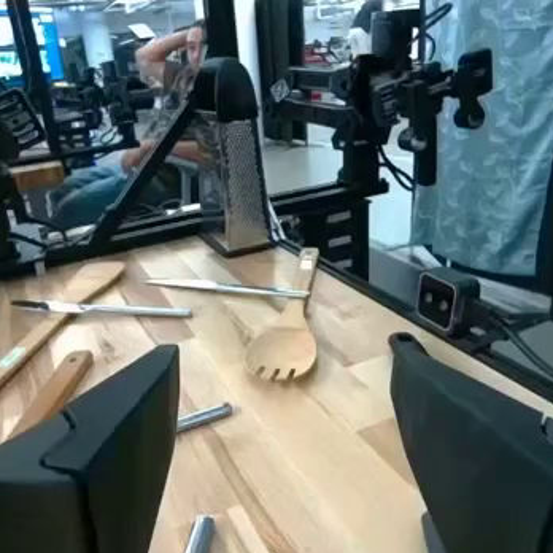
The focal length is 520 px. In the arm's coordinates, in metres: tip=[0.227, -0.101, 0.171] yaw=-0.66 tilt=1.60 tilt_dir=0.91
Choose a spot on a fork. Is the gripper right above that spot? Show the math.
Fork: at (280, 344)
Going straight down, the gripper lands: below the picture
Offset right in the picture: about 0.005 m
Offset up in the picture: about 0.324 m
Picture right, in the arm's axes = (cos(yaw), sin(yaw)) = (cos(-0.66), sin(-0.66)) = (0.790, -0.613)
Picture up, in the arm's axes = (-sin(yaw), cos(yaw)) = (0.613, 0.790)
Move = offset right * picture right + offset up * picture up = 0.005 * (0.790, -0.613) + 0.324 * (0.613, 0.790) = (0.203, 0.253) m
Target = tip + move = (0.227, -0.101) + (0.203, 0.253) = (0.430, 0.152) m
Length of the move = sqrt(0.203^2 + 0.253^2) = 0.324 m
Lined up (within 0.02 m)? 0.324 >= 0.02, so no
